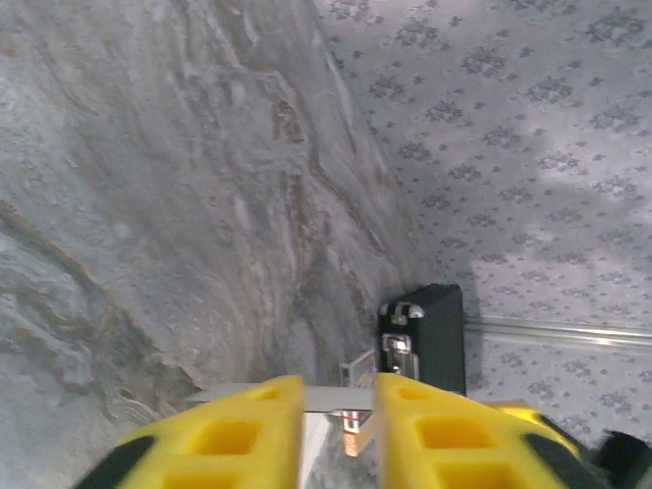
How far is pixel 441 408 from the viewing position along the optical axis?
72mm

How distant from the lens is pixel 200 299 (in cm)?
33.2

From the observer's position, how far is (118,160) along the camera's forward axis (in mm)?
278

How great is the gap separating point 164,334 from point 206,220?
9.8 centimetres

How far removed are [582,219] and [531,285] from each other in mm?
222

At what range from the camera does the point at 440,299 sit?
61.8cm

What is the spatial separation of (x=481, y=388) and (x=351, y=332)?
54.1 centimetres

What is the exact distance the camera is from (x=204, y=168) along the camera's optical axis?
338 millimetres

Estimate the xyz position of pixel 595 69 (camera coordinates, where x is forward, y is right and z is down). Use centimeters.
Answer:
(44.3, 29.7, -19.7)

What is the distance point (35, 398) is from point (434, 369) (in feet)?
1.605

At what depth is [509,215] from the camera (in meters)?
0.667

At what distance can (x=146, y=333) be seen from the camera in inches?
11.52

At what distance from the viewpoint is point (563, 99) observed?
48.1 centimetres

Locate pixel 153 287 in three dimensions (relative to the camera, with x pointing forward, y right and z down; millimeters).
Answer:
(298, -133, 32)

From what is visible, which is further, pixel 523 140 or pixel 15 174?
pixel 523 140

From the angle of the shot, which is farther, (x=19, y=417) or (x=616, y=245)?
(x=616, y=245)

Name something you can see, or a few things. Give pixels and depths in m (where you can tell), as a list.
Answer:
- black case (428, 336): 0.568 m
- box (336, 397)

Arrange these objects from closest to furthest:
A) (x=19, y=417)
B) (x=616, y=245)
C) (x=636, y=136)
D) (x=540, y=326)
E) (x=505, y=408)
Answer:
(x=19, y=417) → (x=505, y=408) → (x=636, y=136) → (x=616, y=245) → (x=540, y=326)
